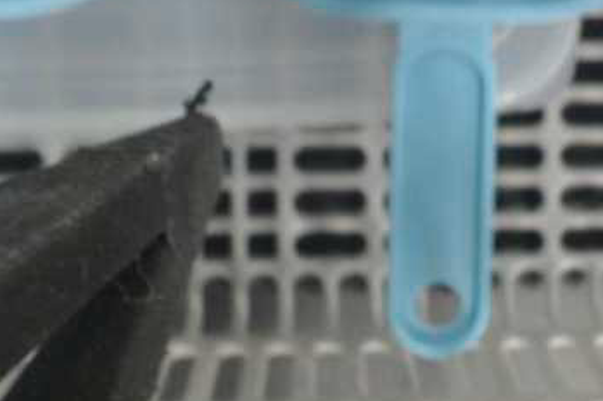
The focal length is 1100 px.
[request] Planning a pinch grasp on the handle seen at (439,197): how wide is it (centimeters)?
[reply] 3 centimeters
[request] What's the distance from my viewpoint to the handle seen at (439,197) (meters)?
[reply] 0.28 meters
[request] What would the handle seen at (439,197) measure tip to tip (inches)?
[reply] 3 inches
